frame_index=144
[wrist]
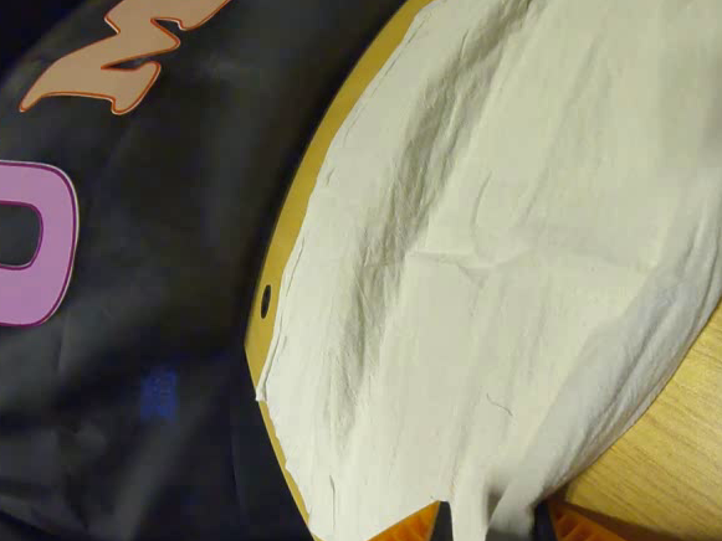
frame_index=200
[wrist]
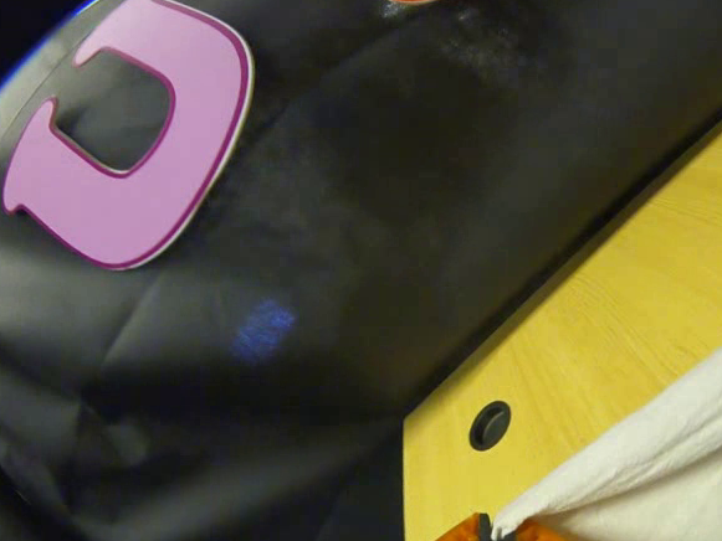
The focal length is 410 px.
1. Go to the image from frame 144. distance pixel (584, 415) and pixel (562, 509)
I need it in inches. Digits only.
1.6
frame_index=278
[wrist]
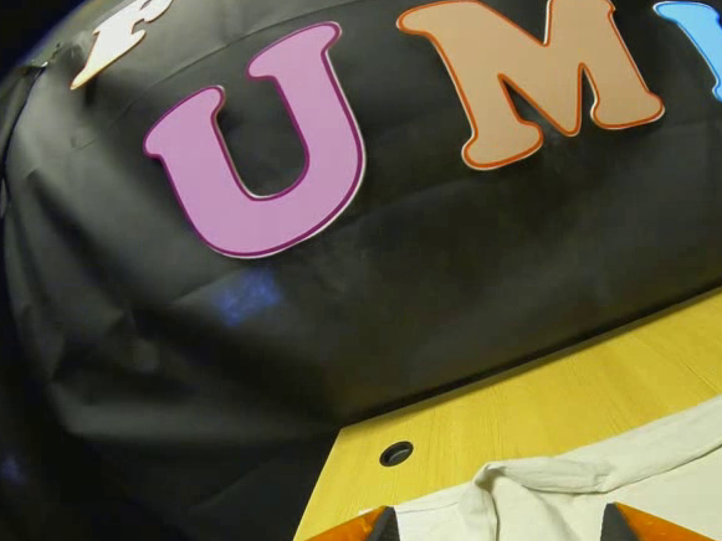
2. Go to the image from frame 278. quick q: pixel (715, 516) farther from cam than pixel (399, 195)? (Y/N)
N
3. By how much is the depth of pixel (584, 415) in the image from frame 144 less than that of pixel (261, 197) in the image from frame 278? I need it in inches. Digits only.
15.5
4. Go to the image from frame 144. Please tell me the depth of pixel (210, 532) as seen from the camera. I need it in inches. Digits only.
22.7
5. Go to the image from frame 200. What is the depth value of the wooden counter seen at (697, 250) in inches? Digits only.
8.8
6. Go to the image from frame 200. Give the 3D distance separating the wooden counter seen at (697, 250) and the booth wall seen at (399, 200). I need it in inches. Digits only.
9.7
